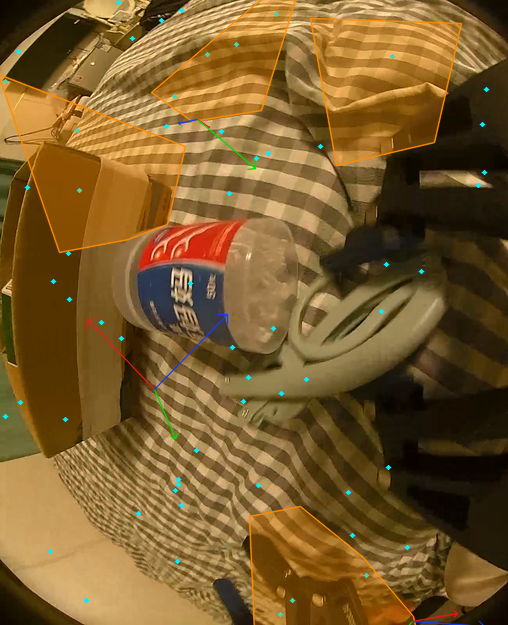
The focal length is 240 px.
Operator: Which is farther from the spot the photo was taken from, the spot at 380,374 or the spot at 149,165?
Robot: spot at 149,165
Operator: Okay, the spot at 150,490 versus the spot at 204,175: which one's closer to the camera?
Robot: spot at 204,175
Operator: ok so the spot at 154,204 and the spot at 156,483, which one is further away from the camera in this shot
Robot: spot at 156,483
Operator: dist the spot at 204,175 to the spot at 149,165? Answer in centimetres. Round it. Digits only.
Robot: 7
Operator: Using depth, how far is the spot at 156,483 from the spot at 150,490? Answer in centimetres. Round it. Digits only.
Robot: 3
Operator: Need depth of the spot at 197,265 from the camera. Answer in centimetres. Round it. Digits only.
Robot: 9
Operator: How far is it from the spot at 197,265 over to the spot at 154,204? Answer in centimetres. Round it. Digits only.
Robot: 10
